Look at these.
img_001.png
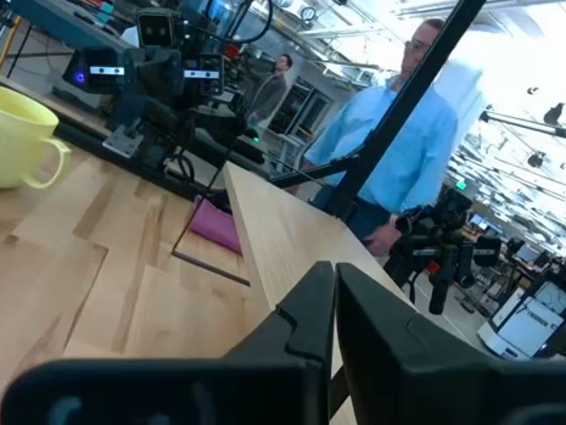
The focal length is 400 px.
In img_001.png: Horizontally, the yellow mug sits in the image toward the left.
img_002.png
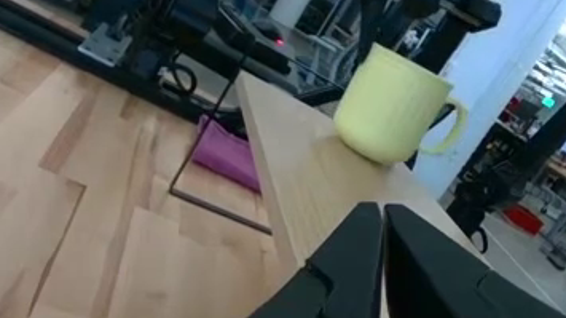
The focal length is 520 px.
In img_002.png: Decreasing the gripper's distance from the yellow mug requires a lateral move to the right.
